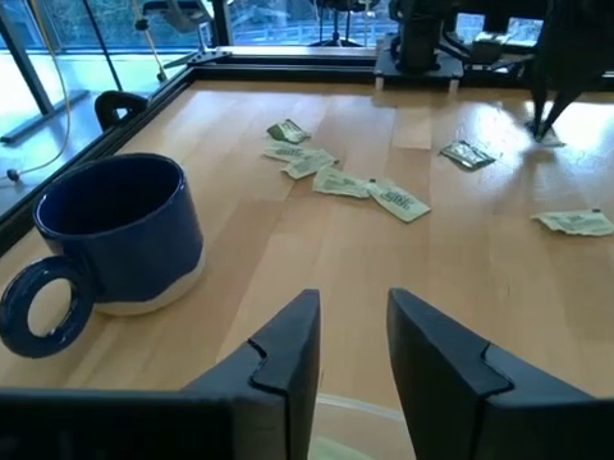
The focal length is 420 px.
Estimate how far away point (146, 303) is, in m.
0.31
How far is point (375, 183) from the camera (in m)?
0.44
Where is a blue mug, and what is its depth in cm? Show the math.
Location: (114, 212)
Edge pixels: (59, 178), (117, 313)
Apparent span = √((117 − 59)² + (313 − 178)²) = 147 px
True span ≈ 11.2 cm
Depth = focal length × true span / apparent span = 420 × 11.2 / 147 = 32.0 cm
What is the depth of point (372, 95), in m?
0.62
